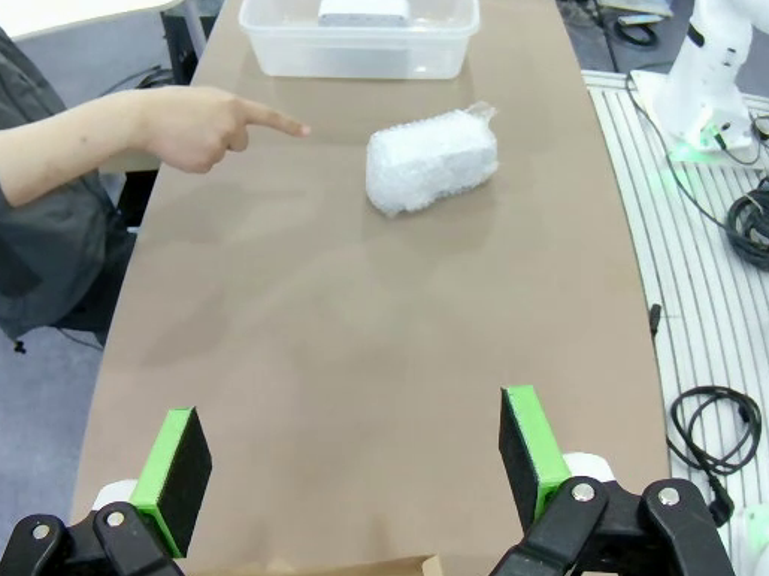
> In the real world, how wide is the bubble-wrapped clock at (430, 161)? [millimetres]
About 91 millimetres, judging by the image.
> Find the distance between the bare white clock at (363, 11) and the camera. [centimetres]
72.8 centimetres or so.
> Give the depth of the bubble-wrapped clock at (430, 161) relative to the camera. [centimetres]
It's 57.2 centimetres away.
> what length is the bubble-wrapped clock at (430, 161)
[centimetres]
close to 15.4 centimetres
